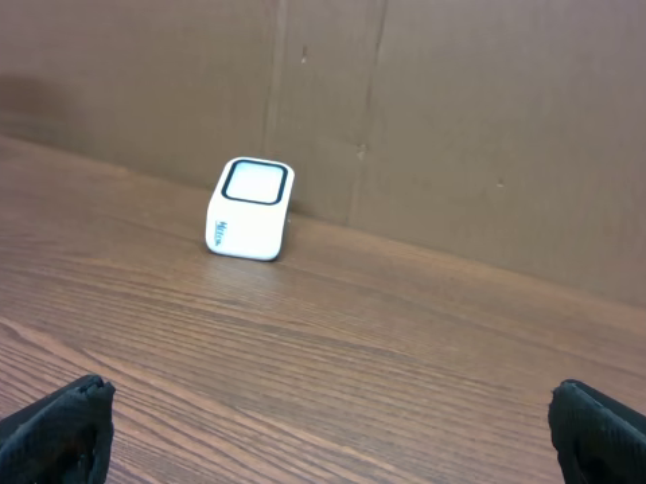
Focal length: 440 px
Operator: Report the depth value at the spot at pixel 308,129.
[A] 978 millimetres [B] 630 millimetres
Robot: [B] 630 millimetres
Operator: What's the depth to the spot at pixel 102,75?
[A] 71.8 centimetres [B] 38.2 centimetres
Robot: [A] 71.8 centimetres
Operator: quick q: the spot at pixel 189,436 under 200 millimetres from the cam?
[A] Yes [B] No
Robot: [B] No
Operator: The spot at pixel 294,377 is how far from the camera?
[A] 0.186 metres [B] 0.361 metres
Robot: [B] 0.361 metres
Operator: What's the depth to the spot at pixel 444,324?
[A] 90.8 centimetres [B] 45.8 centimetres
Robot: [B] 45.8 centimetres
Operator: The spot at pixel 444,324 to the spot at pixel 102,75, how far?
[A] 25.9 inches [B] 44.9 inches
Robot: [A] 25.9 inches
